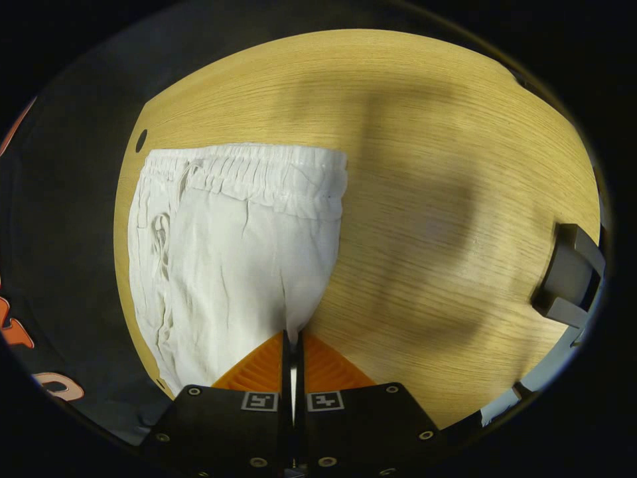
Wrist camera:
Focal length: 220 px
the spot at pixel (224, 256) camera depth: 14.9 centimeters
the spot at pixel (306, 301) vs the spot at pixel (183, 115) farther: The spot at pixel (183, 115)
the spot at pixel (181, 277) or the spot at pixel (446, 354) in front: The spot at pixel (446, 354)
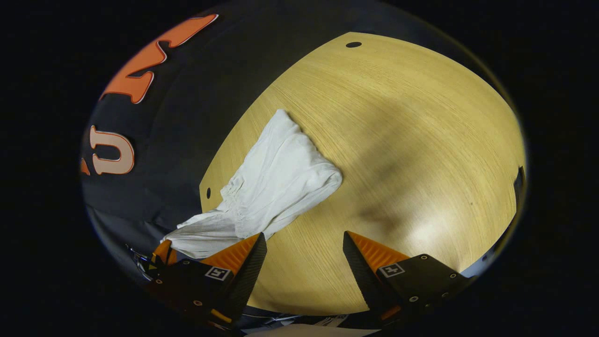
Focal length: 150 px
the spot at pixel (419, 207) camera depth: 15.5 centimeters
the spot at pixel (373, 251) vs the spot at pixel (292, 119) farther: The spot at pixel (292, 119)
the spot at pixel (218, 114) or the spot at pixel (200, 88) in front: The spot at pixel (200, 88)
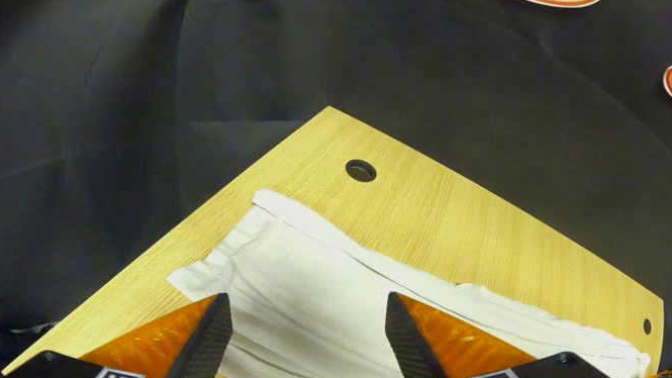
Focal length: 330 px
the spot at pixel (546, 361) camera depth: 7.2 centimeters
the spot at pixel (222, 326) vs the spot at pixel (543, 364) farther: The spot at pixel (222, 326)
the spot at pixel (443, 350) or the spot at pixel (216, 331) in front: The spot at pixel (443, 350)
